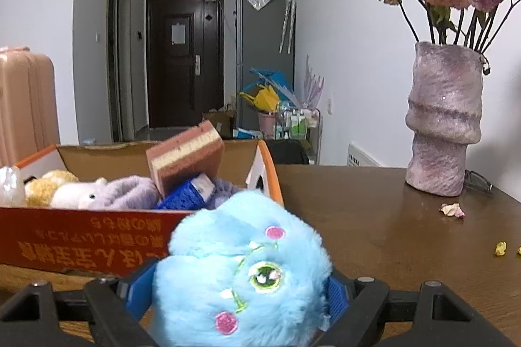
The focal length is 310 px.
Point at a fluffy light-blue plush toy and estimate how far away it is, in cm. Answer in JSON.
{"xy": [244, 272], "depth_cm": 11.0}
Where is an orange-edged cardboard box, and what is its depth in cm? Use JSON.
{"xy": [52, 240], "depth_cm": 23.1}
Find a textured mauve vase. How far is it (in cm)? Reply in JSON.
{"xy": [443, 116], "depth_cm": 37.5}
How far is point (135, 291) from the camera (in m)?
0.100
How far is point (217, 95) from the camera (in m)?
4.569
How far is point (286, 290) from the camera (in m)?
0.103
